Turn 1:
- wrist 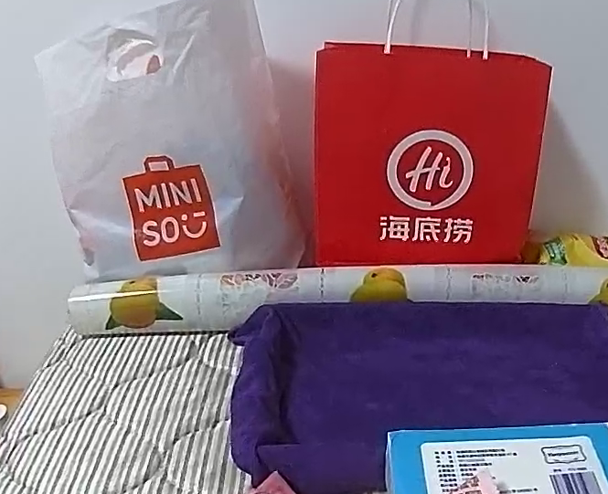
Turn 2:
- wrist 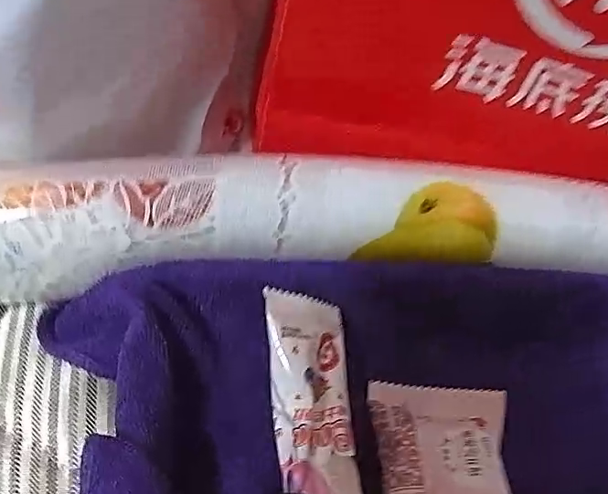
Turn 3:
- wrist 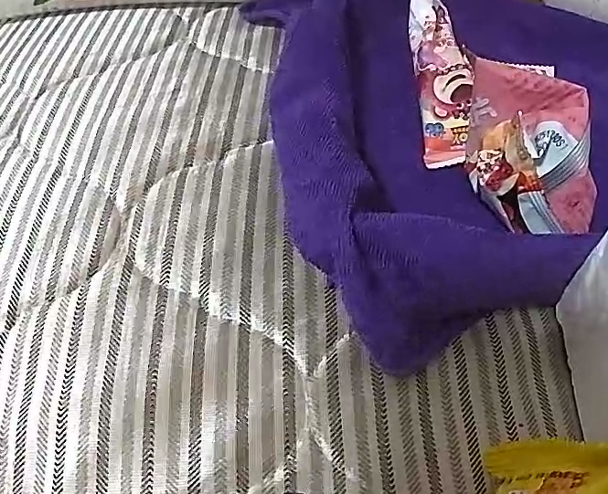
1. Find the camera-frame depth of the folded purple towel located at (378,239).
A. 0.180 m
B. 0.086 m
A
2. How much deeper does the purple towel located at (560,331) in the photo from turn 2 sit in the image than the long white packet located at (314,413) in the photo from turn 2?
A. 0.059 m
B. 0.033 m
A
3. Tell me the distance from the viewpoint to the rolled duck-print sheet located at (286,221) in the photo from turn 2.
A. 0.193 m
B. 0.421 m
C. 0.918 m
A
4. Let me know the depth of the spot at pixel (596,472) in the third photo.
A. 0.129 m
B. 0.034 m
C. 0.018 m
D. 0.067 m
A
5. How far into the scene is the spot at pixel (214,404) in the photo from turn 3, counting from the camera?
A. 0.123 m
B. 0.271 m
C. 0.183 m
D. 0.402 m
C
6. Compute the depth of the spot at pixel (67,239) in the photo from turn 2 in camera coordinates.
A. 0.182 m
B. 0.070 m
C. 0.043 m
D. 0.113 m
A
